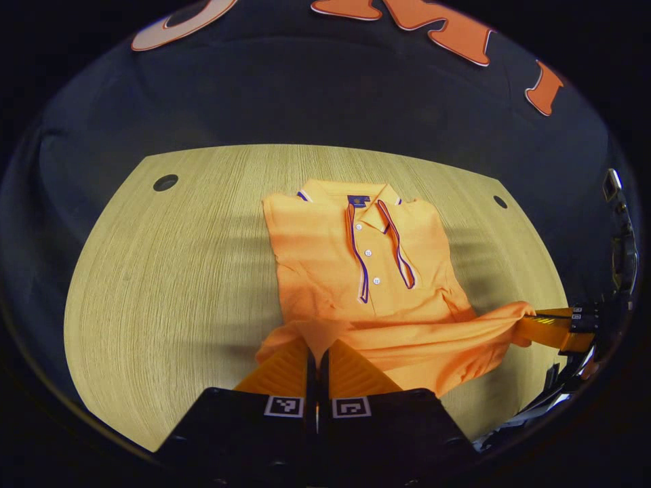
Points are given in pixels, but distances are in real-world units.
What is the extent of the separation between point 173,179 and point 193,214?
0.489ft

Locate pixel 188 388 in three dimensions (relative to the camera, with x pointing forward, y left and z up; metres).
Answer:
(0.149, 0.149, -0.181)

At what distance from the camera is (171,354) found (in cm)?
17.1

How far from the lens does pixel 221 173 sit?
381 mm

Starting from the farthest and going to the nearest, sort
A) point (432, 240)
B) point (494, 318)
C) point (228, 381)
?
point (432, 240), point (494, 318), point (228, 381)

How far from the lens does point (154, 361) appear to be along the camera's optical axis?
156mm

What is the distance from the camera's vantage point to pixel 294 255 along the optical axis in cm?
27.1

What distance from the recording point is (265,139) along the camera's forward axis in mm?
445

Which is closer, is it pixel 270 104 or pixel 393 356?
pixel 393 356

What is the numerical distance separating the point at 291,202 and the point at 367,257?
149 millimetres

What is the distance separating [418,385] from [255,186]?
1.396ft

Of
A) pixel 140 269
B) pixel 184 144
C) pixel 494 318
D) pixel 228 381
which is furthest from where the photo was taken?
pixel 184 144

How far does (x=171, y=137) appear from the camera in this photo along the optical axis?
37.3cm

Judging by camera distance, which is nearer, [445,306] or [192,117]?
[445,306]

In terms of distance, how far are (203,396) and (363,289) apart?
21.8cm

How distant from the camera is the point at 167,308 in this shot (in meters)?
0.20

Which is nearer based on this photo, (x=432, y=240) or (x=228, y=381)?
(x=228, y=381)

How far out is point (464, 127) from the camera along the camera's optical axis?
15.17 inches

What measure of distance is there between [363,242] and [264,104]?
37.3 cm

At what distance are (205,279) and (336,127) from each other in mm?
435

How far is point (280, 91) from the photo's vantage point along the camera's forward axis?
32.1 centimetres

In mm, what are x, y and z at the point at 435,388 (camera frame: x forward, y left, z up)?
(180, -136, -195)

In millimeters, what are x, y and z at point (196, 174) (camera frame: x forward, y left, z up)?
(371, 266, 166)
